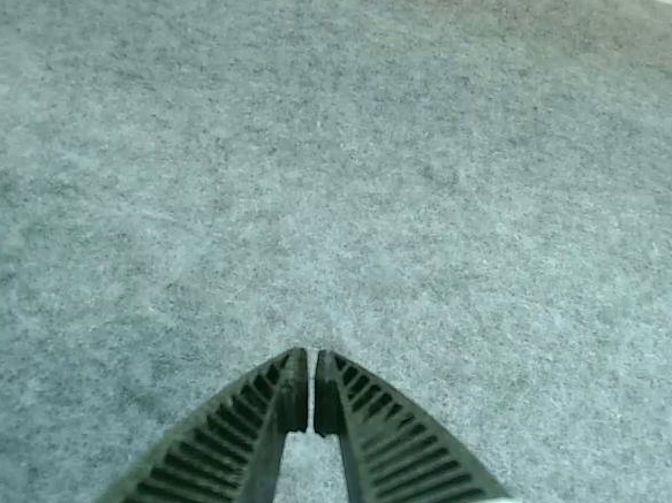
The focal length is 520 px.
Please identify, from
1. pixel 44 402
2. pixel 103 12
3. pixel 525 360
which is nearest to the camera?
pixel 44 402

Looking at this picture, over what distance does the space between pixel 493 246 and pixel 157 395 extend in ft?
0.51

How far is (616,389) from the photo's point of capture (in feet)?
0.69

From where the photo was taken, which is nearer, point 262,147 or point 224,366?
point 224,366

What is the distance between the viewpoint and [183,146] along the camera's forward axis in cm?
23.3

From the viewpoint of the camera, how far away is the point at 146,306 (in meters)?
0.19

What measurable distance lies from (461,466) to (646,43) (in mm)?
398

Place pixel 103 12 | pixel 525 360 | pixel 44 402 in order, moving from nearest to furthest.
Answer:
pixel 44 402 < pixel 525 360 < pixel 103 12

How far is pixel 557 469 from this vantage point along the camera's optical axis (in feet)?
0.62

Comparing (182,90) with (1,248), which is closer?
(1,248)

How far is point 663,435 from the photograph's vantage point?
20.5cm

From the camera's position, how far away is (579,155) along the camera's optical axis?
0.29 meters

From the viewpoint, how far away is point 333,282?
21.0 centimetres

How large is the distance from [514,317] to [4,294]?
19.4cm

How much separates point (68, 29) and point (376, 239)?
187mm

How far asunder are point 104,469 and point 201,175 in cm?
12.0

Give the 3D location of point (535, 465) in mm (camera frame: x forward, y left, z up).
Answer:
(187, -72, -78)

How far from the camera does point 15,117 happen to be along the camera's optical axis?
0.734ft

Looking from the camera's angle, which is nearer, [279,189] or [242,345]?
[242,345]

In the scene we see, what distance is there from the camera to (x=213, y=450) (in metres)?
0.09

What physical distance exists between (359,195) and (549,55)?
7.48 inches

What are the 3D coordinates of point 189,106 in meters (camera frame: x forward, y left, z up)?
(0.248, 0.069, 0.069)

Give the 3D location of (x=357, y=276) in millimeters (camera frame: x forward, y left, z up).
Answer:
(214, -9, -10)
